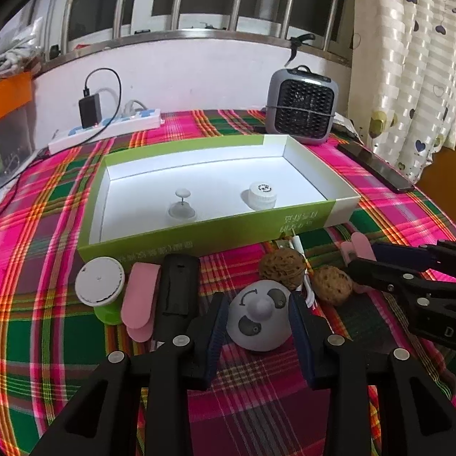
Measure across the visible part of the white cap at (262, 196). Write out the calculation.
Real span ≈ 2.7 cm
Edges: (247, 194), (276, 199)
Span in pixels = √((276 − 247)² + (199 − 194)²) = 29 px
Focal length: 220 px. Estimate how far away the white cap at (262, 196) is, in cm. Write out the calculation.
Depth = focal length × real span ÷ span in pixels = 220 × 2.7 ÷ 29 = 20.5 cm
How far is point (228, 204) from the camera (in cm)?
21.2
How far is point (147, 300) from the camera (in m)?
0.111
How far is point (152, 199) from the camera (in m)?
0.204
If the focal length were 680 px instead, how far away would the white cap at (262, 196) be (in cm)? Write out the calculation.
Depth = focal length × real span ÷ span in pixels = 680 × 2.7 ÷ 29 = 63.3 cm
